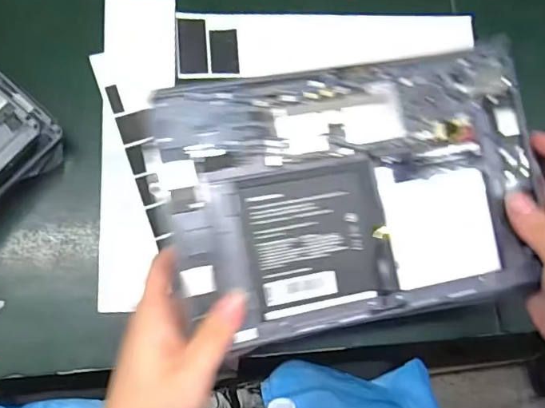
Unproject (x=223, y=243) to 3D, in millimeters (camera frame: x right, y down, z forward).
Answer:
(-32, 25, 308)

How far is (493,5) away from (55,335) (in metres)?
0.48

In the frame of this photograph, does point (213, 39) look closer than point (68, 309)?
No

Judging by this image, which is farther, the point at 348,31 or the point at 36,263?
the point at 348,31

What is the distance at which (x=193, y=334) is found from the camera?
28.4 centimetres

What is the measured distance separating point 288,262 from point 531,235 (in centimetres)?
16.5

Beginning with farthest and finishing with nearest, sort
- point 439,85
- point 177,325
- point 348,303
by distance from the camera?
point 439,85
point 348,303
point 177,325

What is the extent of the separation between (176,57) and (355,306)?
25.6cm

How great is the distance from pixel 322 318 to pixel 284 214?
72 mm

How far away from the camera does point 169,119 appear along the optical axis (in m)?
0.31

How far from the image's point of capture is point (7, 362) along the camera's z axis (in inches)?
14.00

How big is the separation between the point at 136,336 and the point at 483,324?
1.016 ft

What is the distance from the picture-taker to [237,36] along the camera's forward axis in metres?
0.44

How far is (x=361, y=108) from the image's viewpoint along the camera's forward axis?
33.7 cm

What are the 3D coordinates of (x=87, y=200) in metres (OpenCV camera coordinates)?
(-0.150, -0.003, 0.390)

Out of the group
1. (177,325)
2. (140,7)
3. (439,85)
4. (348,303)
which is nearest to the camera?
(177,325)

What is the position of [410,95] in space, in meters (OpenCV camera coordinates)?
(0.094, -0.073, 0.349)

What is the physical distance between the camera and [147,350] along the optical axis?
0.28 meters

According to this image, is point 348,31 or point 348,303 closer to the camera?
point 348,303

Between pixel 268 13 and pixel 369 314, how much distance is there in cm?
27.6

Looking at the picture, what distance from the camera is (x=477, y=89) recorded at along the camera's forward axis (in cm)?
36.0

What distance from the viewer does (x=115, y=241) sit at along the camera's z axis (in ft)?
1.26

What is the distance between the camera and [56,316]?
36.8cm
